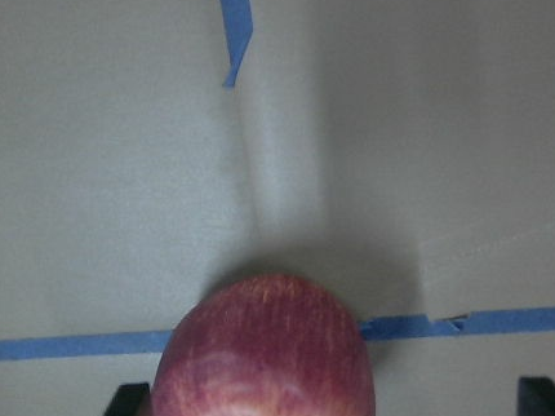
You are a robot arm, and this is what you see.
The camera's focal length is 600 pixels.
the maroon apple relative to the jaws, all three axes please Left: 1.8cm, down: 0.9cm, forward: 1.4cm
